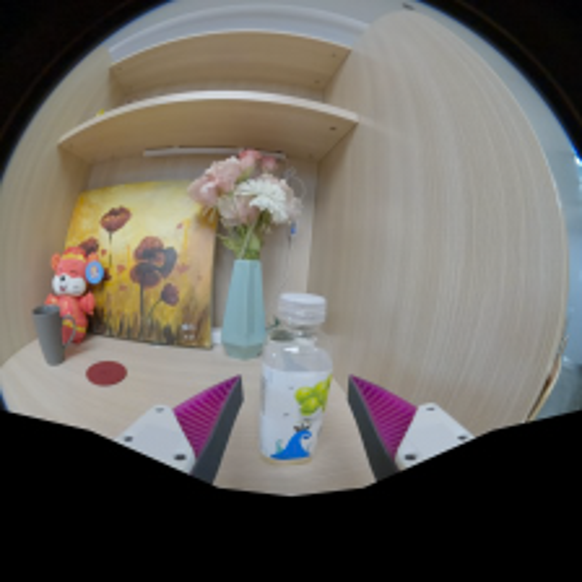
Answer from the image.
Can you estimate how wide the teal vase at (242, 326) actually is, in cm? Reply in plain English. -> From the image, the width of the teal vase at (242, 326) is estimated at 7.2 cm.
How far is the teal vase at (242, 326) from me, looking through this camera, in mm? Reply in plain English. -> From where the picture was taken, the teal vase at (242, 326) is about 429 mm away.
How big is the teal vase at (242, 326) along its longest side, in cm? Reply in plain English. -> At its longest, the teal vase at (242, 326) measures roughly 19.3 cm.
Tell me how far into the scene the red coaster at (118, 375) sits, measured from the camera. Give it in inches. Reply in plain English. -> The z-distance from the camera to the red coaster at (118, 375) is 11.2 in.
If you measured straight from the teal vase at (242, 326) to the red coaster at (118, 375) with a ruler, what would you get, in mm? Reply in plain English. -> The actual distance between the teal vase at (242, 326) and the red coaster at (118, 375) is close to 265 mm.
